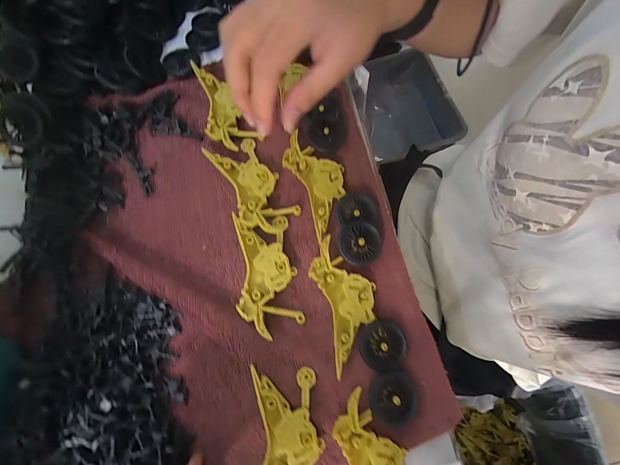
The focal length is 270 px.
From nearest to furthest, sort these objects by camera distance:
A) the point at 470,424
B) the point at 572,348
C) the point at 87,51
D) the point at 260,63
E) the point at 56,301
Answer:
the point at 260,63, the point at 572,348, the point at 56,301, the point at 87,51, the point at 470,424

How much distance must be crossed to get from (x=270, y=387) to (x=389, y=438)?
0.312ft

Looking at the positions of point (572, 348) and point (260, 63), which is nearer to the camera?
point (260, 63)

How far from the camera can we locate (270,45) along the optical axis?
0.529 feet

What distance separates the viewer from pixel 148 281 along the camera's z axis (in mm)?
227

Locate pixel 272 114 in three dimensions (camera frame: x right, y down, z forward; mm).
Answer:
(-25, -80, 183)

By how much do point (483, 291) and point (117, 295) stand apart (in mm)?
335

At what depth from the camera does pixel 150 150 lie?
10.63 inches

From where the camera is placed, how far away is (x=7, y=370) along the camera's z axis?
0.210 m

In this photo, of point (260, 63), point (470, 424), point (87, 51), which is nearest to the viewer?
point (260, 63)

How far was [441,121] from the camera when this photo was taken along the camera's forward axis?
90.2 centimetres

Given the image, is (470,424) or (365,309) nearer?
(365,309)

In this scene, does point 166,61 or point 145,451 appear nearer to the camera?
point 145,451

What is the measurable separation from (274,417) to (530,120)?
0.293 metres

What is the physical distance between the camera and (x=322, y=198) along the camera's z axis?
24.6cm

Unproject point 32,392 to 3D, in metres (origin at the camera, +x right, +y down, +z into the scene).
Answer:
(-0.199, 0.115, 0.195)

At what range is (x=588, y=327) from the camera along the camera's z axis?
17.5 centimetres

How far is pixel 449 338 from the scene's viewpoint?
0.967 ft

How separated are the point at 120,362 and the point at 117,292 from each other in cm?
5.7

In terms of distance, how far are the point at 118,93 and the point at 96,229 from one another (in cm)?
13.7

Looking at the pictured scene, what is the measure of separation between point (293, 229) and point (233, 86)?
12.2cm

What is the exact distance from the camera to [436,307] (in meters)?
0.349

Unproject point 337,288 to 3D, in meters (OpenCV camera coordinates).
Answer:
(0.023, 0.047, 0.229)
